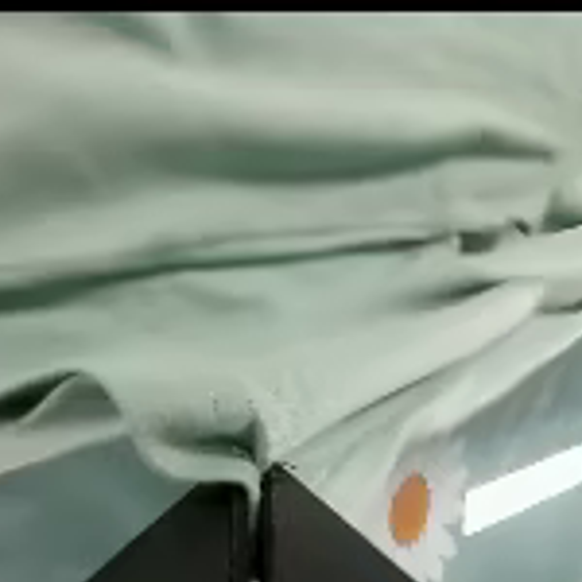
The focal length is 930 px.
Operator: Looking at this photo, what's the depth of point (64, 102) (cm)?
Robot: About 29.4 cm.
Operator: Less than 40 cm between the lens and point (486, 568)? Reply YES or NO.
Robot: NO.
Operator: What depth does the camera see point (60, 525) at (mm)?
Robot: About 314 mm.
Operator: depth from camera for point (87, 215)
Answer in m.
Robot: About 0.311 m.
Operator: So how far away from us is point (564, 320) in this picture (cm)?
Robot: About 60.7 cm.
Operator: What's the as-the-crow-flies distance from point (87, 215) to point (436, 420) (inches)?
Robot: About 10.1 in.
